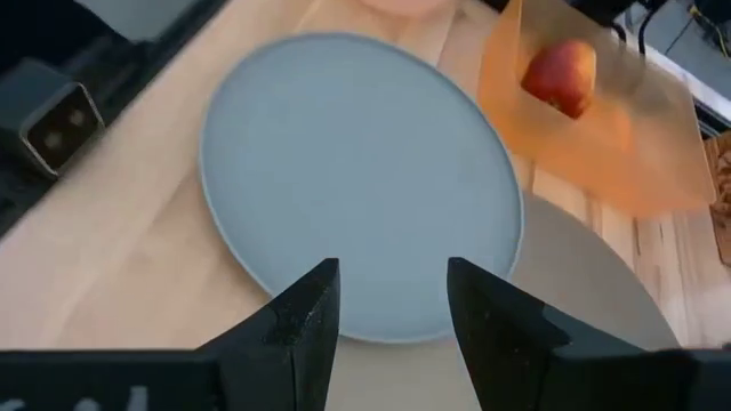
[request] Which object, the point at (91,172) or the point at (540,198), has more distance to the camera?
[reply] The point at (540,198)
[request] For the point at (697,279) and the point at (17,71), which is farther from the camera?
[reply] The point at (697,279)
[request] Find the real distance, not the image one, between the point at (190,305) and the point at (697,279). Use inches.
[reply] 20.4 inches
[request] Report the depth value at the point at (119,125). Use inches.
[reply] 9.1 inches
[request] Find out if the point at (644,260) is farther than 8 inches from the camera
Yes or no?
[reply] Yes
[request] How far off is the point at (190,305) from whoever took this picture, in inches?
[reply] 8.2 inches
[request] Could you tell me how far apart the point at (91,172) and the point at (644,260) really are, in inches?
[reply] 19.6 inches
